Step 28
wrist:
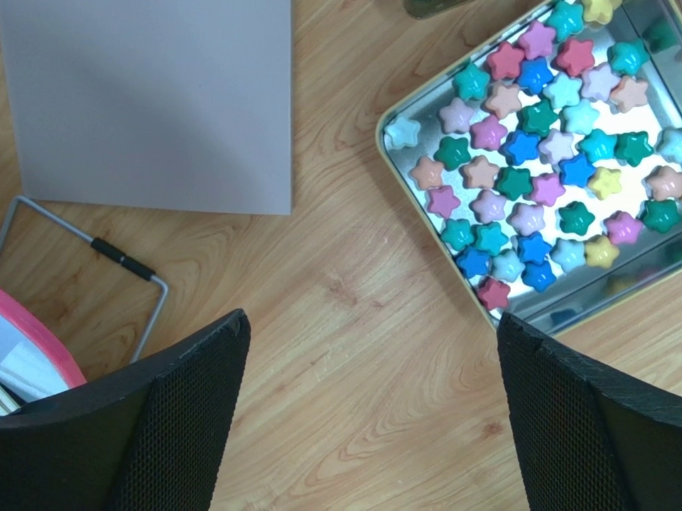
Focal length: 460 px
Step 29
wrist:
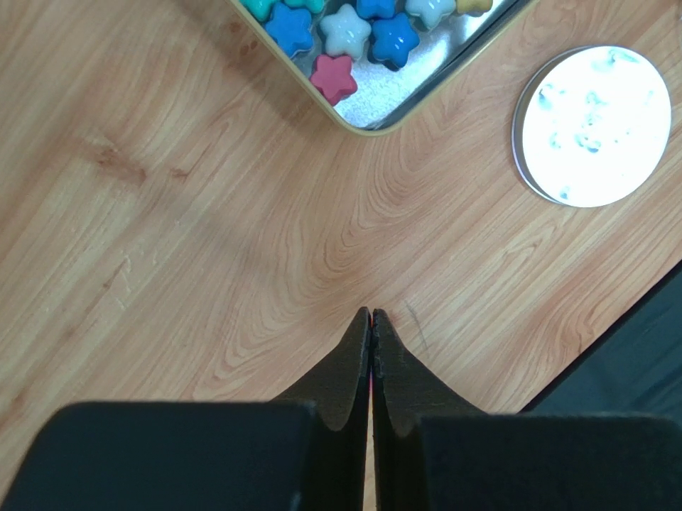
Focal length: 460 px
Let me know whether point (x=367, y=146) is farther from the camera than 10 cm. yes
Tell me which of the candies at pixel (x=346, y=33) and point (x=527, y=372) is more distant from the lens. point (x=527, y=372)
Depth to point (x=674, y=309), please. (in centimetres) 28.1
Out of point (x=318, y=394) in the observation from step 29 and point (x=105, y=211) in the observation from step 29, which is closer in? point (x=318, y=394) in the observation from step 29
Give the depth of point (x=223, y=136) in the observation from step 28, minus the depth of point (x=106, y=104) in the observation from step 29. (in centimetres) 9.9
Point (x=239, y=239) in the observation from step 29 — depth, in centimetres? 26.0
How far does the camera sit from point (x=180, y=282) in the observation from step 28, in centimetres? 39.7
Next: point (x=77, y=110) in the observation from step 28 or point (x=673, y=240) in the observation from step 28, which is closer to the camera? point (x=673, y=240) in the observation from step 28
